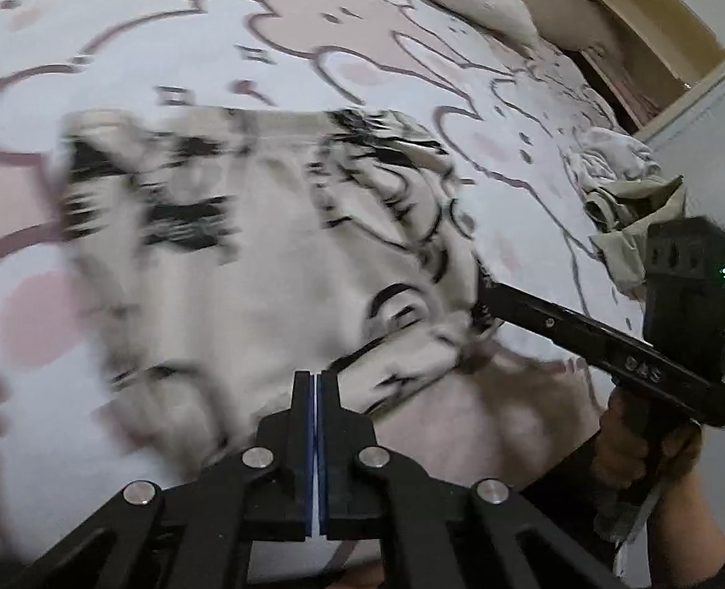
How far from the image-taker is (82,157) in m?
0.122

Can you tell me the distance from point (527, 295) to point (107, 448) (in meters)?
0.216

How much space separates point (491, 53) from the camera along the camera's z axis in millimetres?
575

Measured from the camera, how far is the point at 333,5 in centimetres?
36.3

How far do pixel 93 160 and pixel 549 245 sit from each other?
0.385 m

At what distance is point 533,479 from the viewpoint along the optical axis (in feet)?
0.777

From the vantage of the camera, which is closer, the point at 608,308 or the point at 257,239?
the point at 257,239

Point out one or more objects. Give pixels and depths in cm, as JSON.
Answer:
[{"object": "bunny-print bedspread", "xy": [255, 18], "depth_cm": 27.7}]

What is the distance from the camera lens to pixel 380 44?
0.365 m

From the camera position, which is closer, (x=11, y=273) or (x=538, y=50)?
(x=11, y=273)

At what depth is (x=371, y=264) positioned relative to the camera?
0.631 feet

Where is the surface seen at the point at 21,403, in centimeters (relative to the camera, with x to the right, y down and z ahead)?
(-13.1, 4.5, 9.9)

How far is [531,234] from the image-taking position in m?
0.343

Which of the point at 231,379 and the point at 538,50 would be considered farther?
the point at 538,50

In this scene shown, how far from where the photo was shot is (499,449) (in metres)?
0.225

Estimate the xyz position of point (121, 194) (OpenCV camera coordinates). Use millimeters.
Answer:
(-100, -42, 131)

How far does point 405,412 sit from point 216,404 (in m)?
0.103

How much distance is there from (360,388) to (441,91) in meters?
0.357
